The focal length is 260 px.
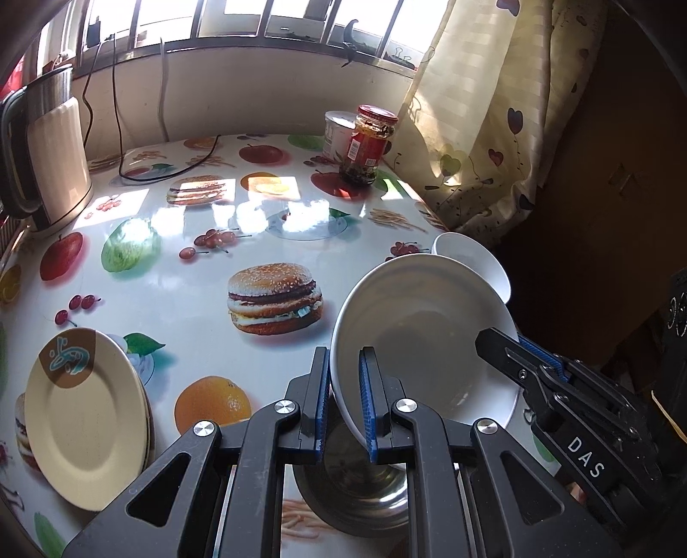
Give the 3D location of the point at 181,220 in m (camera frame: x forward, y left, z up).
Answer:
(0.276, 0.198, 0.084)

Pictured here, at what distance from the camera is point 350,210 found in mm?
372

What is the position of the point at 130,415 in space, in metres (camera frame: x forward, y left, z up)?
(0.121, 0.144, -0.087)

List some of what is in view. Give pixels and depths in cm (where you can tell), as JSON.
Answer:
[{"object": "white tub", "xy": [337, 132], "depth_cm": 40.7}, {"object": "red-lidded jar", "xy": [369, 145], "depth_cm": 36.2}, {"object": "steel bowl", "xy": [352, 494], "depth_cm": 15.8}, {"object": "kettle", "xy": [47, 145]}]

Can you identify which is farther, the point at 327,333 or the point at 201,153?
the point at 201,153

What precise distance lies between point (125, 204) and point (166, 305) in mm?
202

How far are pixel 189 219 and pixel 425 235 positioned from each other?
333 millimetres

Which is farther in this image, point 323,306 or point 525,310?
point 525,310

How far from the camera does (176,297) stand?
0.715ft

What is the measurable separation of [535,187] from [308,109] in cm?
54.5

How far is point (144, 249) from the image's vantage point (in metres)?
0.24

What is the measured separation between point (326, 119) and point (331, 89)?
0.533 ft

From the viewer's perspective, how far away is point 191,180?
1.082ft

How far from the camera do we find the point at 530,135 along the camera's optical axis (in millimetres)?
378

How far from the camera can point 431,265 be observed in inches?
5.64

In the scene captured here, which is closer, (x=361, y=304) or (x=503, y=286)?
(x=361, y=304)

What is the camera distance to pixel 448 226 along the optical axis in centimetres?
58.2

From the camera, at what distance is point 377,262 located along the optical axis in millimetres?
319
